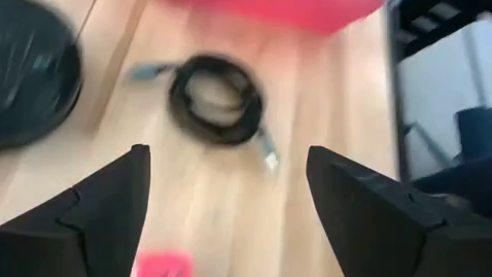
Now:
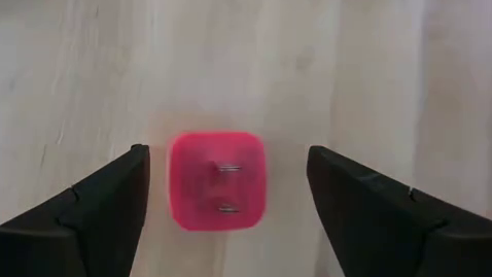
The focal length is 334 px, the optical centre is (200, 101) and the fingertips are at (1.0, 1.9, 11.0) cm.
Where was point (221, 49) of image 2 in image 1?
[173, 203]
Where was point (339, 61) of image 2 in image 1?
[236, 216]
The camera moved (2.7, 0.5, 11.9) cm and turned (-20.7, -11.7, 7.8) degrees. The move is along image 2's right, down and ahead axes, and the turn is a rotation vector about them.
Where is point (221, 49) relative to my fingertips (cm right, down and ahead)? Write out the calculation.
Same point in image 1: (173, 203)
Lens distortion: small
Without the rotation = (173, 203) rotated by (20.7, 11.7, -7.8) degrees = (247, 78)
Disparity in y = 78 − 49 = 29 px
Pixels from centre = 78 − 101 = -23 px
Depth = (focal length × move down − pixels from centre × move ahead) ÷ disparity = (334 × 0.5 − (-23) × 11.9) ÷ 29 = (167 − (-273.7)) ÷ 29 = 440.7 ÷ 29 = 15.2 cm
Right of the camera = (x − centre x) × depth ÷ focal length = (221 − 200) × 15.2 ÷ 334 = 1.0 cm
Down from the camera = (y − centre y) × depth ÷ focal length = (49 − 101) × 15.2 ÷ 334 = -2.4 cm
Offset = (right, down, depth) − fingertips = (1.0, -2.4, 15.2) − (1.0, 1.9, 11.0) = (0.0, -4.3, 4.2) cm
Between the fingers? no
